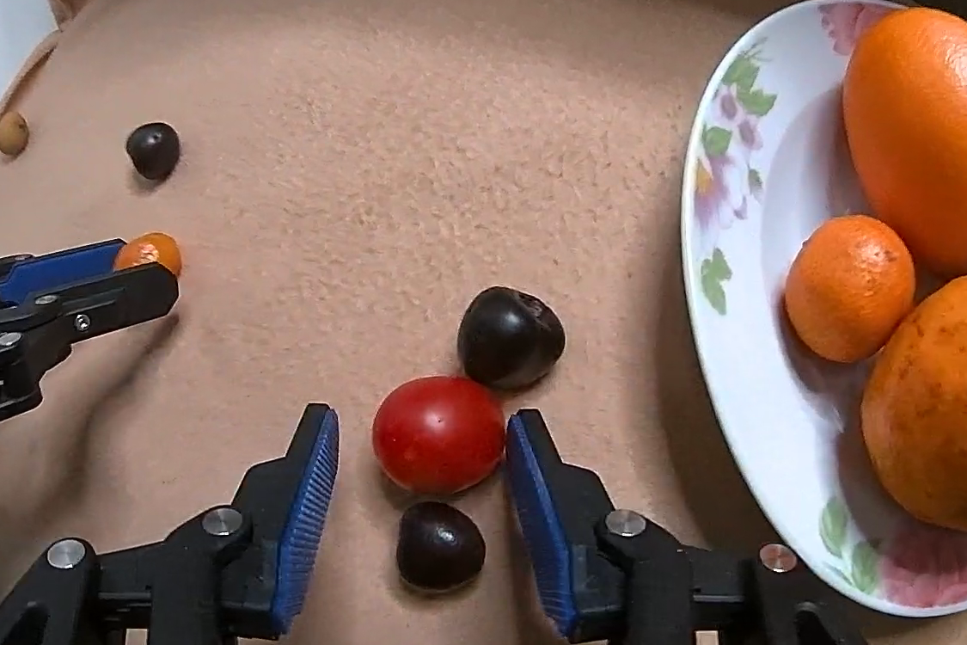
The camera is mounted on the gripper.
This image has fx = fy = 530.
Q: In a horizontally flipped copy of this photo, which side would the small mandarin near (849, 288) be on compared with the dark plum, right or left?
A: left
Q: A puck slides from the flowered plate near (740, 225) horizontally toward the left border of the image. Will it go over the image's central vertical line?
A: yes
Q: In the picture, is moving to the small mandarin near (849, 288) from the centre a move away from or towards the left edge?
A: away from
